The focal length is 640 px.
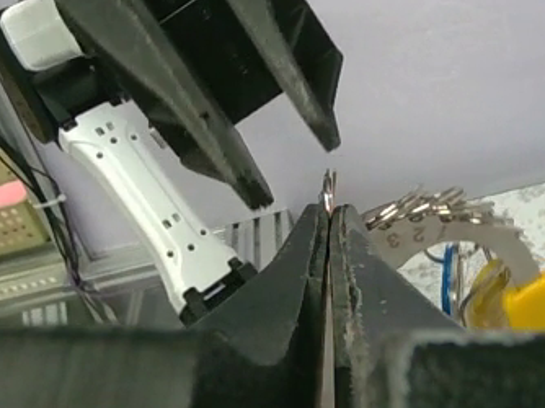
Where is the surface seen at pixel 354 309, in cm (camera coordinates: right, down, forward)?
(1.1, 1.4, 8.8)

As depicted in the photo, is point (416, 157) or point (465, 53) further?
point (416, 157)

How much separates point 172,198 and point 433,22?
407 mm

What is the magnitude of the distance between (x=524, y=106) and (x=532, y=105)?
0.037 ft

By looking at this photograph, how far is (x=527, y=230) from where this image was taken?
74.2 centimetres

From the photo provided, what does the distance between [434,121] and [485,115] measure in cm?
7.0

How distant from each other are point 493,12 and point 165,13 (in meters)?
0.63

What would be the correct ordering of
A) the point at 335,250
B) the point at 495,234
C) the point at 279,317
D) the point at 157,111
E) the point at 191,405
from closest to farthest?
the point at 191,405 → the point at 279,317 → the point at 335,250 → the point at 495,234 → the point at 157,111

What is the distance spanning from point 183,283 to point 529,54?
1.756 feet

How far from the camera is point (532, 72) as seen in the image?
0.80 metres

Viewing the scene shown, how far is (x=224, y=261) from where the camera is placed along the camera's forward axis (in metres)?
0.56

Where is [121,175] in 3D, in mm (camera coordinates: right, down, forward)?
(-129, -26, 567)

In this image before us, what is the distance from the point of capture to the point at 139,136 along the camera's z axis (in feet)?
1.93

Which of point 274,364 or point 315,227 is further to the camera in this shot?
point 315,227

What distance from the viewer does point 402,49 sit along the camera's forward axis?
0.78 m

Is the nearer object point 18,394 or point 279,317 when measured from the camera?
point 18,394

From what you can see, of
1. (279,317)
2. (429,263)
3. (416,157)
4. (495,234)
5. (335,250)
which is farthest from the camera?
(416,157)

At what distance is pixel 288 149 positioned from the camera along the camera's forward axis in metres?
0.86

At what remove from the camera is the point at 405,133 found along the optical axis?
0.85 meters

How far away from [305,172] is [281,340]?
2.648 feet

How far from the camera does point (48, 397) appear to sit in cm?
3.5

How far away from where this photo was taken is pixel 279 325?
0.267ft

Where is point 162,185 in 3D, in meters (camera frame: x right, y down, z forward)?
(-0.096, -0.018, 0.576)
